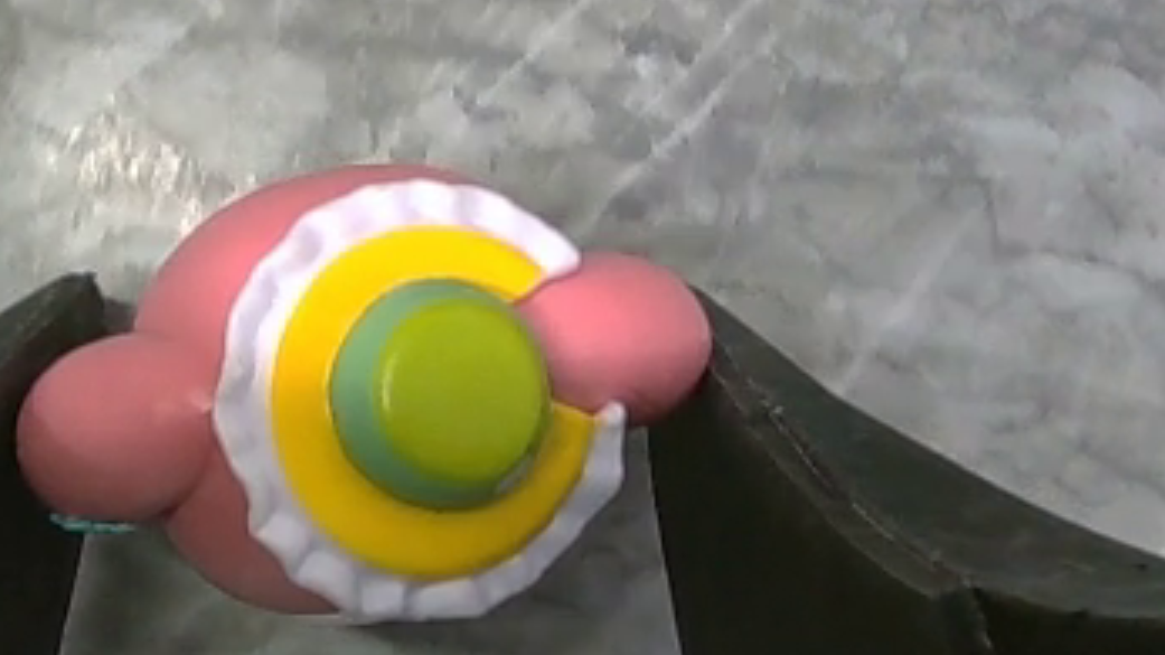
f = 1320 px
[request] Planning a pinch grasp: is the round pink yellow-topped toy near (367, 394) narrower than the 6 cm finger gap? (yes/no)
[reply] Yes
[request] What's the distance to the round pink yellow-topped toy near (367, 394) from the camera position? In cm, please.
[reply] 9.8
